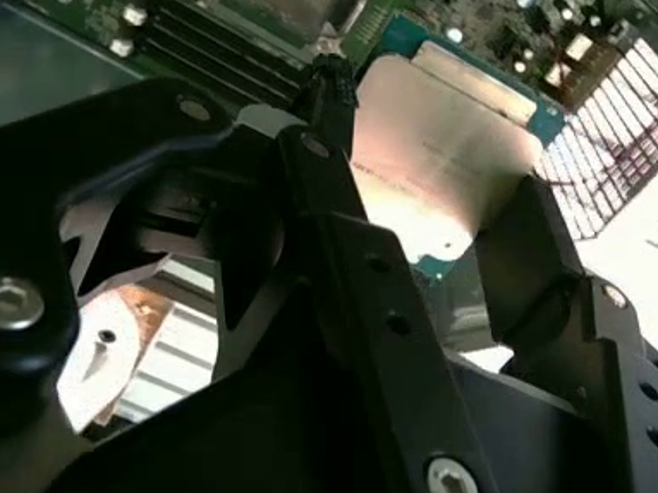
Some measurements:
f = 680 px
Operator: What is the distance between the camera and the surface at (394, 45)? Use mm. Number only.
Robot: 137
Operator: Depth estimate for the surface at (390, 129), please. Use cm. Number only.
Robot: 14.6
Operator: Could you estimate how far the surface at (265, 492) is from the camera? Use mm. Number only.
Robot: 67
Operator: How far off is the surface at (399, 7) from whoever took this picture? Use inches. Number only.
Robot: 14.1
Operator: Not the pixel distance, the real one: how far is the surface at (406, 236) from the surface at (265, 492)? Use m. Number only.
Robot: 0.101
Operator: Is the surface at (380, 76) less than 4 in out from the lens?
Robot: no
